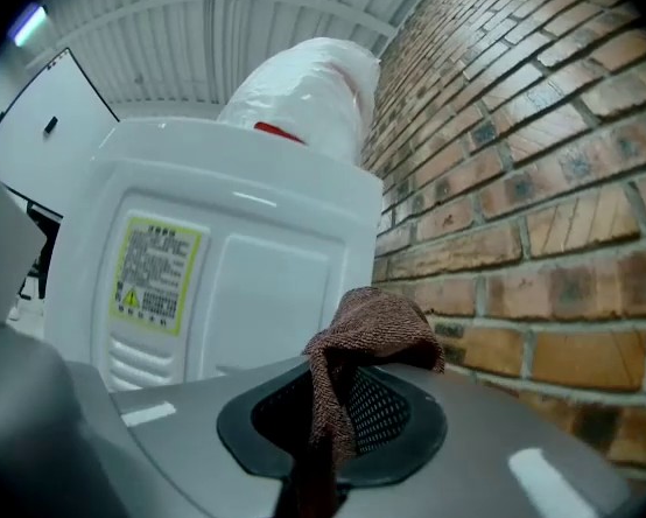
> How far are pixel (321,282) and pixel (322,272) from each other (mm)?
7 mm
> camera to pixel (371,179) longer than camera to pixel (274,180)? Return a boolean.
true
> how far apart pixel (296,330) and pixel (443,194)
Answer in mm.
296 mm
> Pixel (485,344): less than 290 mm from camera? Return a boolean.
true
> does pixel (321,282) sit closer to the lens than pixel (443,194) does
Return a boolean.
true
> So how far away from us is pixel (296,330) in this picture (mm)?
108 mm
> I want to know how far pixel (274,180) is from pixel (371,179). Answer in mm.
84 mm
